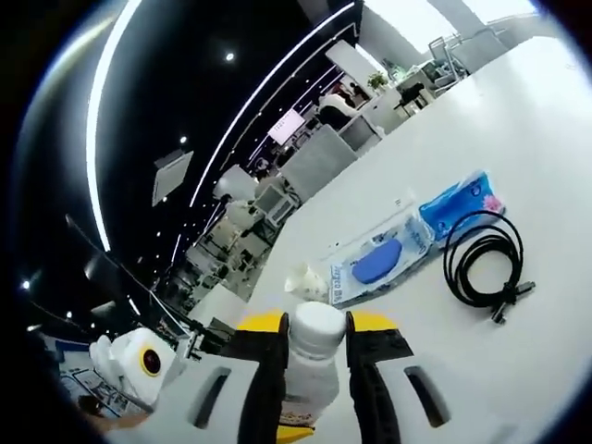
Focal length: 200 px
Judging by eye, the spot at pixel 385,119 is 2613 mm from the camera.
The spot at pixel 403,309 and the spot at pixel 212,150 differ in depth, and the closer of them is the spot at pixel 403,309.
Measured from the camera, the farther of the spot at pixel 314,152 and the spot at pixel 474,180 is the spot at pixel 314,152.
The z-distance from the camera to the spot at pixel 339,141 is 1083 mm.
The 3D distance between the spot at pixel 474,180 and the spot at pixel 385,119 comes to 3002 mm.
The spot at pixel 322,157 appears at a camera distance of 1158 mm.
distance from the spot at pixel 403,309 to the spot at pixel 212,150 is roughly 5056 mm
The distance separating the spot at pixel 314,152 and the spot at pixel 339,141 is roughly 168 mm.
